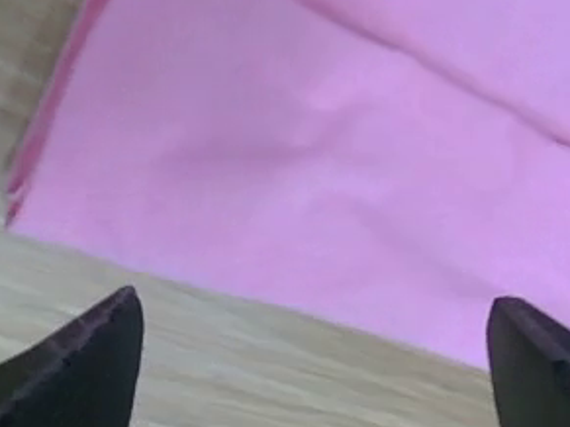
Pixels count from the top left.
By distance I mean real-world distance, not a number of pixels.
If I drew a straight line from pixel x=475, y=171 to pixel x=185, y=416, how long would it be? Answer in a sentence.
The distance of pixel x=475, y=171 from pixel x=185, y=416 is about 13.7 centimetres.
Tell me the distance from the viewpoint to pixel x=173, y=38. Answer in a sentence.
Pixel x=173, y=38 appears at a camera distance of 22.7 centimetres.
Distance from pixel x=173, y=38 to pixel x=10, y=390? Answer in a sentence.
The direct distance between pixel x=10, y=390 and pixel x=173, y=38 works out to 14.9 centimetres.
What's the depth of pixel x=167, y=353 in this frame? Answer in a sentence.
The image puts pixel x=167, y=353 at a depth of 26.5 centimetres.
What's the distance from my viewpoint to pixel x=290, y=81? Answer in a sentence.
The camera is separated from pixel x=290, y=81 by 24.2 centimetres.
